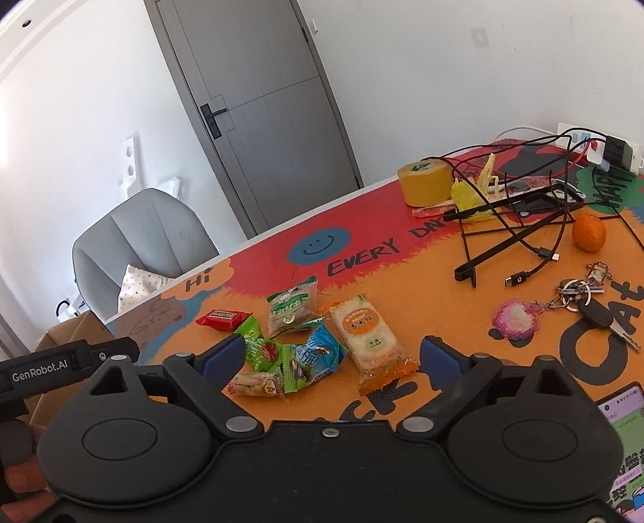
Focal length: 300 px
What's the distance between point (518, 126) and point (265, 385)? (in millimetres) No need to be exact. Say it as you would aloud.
seven hundred thirty-three millimetres
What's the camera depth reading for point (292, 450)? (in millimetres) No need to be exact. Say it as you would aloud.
forty-nine millimetres
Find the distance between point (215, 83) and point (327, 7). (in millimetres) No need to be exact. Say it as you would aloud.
seven hundred seventy-one millimetres
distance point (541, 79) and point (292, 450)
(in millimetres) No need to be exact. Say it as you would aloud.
seven hundred ten millimetres
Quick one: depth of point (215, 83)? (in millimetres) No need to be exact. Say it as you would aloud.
one thousand four hundred ten millimetres
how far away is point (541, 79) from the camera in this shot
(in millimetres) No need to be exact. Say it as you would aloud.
four hundred fifteen millimetres
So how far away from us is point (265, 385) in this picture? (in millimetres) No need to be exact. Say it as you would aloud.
two hundred nineteen millimetres
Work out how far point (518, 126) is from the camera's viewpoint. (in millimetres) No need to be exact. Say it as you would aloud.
five hundred fifty-six millimetres
